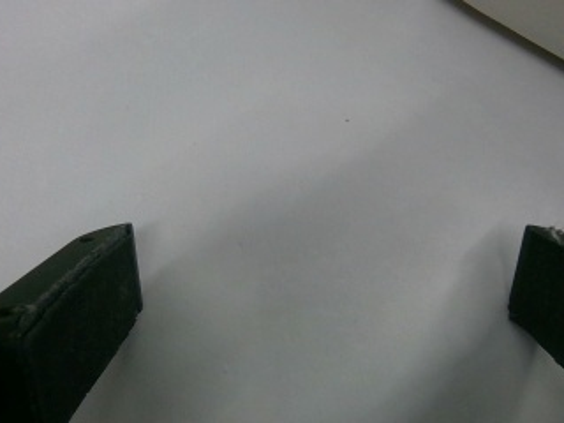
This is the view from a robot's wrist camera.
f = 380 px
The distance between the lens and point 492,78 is 12.9 cm.
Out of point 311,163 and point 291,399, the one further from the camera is point 311,163.
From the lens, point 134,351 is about 8.4 cm away.
